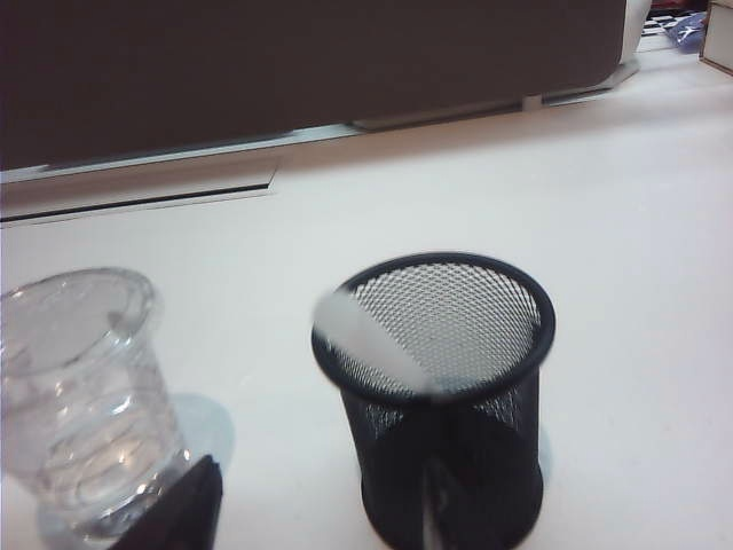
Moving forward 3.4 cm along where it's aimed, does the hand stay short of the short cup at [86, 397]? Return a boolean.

true

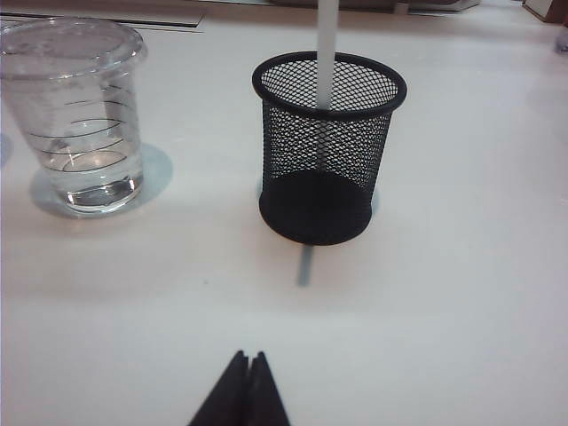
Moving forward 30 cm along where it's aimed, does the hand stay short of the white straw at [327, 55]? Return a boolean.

false

